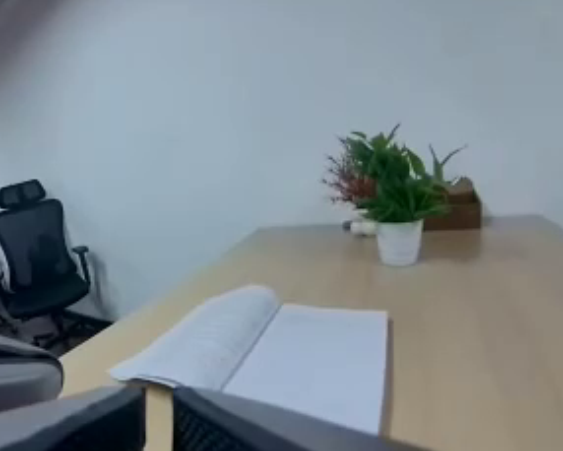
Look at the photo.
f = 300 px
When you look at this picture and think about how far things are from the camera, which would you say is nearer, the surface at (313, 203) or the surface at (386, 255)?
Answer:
The surface at (386, 255)
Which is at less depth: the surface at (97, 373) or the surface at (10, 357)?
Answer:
The surface at (10, 357)
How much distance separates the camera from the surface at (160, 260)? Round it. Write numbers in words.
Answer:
One hundred forty-nine centimetres
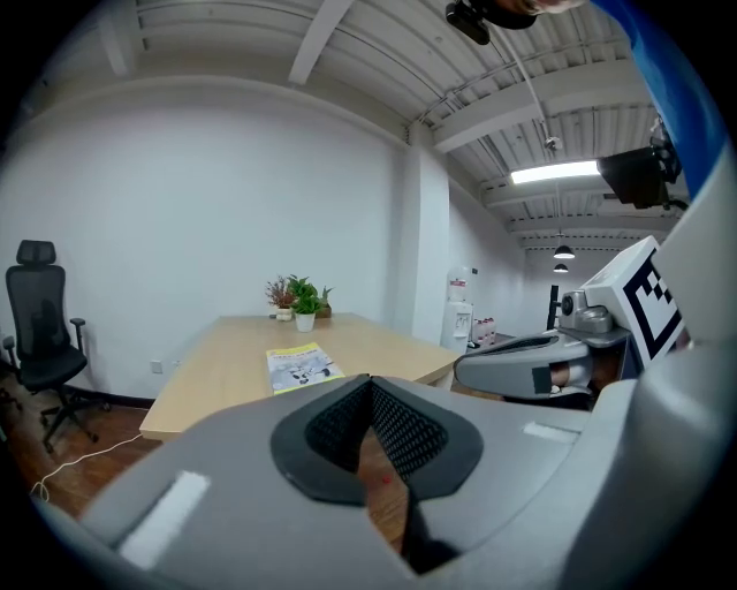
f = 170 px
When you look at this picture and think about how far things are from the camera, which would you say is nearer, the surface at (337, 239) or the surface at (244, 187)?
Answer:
The surface at (244, 187)
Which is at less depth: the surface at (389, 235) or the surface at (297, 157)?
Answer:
The surface at (297, 157)
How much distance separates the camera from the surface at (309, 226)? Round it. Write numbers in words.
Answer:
One hundred twenty-seven centimetres
